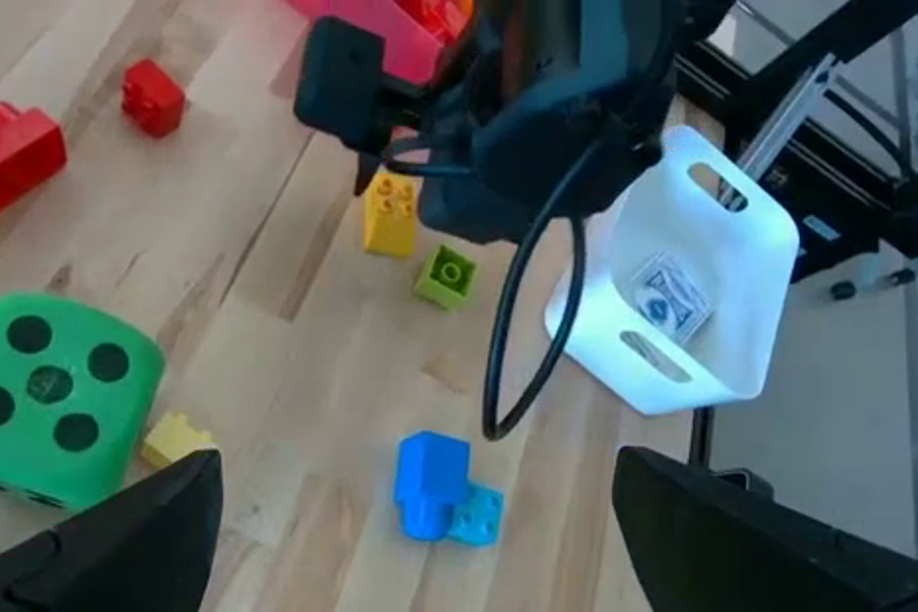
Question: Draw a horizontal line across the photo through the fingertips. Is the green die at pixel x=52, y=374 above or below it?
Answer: above

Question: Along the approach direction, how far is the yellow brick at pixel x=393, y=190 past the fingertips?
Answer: 14 in

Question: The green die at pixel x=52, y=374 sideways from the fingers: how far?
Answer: 6 in left

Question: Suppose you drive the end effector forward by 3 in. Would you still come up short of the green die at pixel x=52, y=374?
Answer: yes

